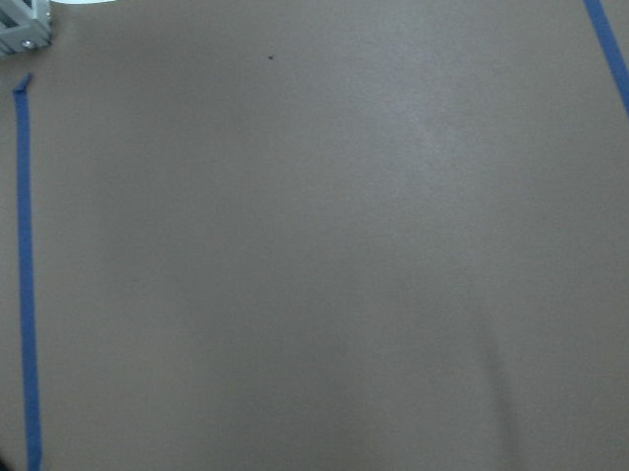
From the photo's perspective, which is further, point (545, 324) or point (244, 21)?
point (244, 21)

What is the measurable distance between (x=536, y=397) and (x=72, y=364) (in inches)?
10.97

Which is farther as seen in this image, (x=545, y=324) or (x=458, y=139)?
(x=458, y=139)

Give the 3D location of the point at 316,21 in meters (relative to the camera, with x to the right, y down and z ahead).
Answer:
(0.002, -0.155, 0.331)

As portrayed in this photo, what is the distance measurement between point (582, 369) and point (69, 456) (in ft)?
0.99

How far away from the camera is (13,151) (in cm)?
33.9

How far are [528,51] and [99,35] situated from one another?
313mm

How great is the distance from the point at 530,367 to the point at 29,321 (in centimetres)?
31.3

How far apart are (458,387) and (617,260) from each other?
4.62 inches

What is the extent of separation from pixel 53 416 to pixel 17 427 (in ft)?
0.08

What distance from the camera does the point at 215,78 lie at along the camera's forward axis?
13.03 inches

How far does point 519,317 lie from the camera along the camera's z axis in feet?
0.86

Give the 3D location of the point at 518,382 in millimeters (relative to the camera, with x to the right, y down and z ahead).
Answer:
(113, 82, 254)

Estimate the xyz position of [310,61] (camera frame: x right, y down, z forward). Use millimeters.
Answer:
(-3, -123, 323)

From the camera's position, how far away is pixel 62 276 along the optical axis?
0.31m

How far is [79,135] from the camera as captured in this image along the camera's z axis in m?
0.34

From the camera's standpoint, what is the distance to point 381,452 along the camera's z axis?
0.25 metres

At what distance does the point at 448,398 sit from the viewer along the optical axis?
25.7 cm

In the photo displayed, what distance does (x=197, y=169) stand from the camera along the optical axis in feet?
1.03

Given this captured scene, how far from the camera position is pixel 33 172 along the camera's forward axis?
333 millimetres

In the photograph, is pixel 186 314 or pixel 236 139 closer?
pixel 186 314

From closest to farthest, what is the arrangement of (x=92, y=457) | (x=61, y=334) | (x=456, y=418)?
1. (x=456, y=418)
2. (x=92, y=457)
3. (x=61, y=334)

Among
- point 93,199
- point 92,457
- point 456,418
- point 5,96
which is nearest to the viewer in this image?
point 456,418
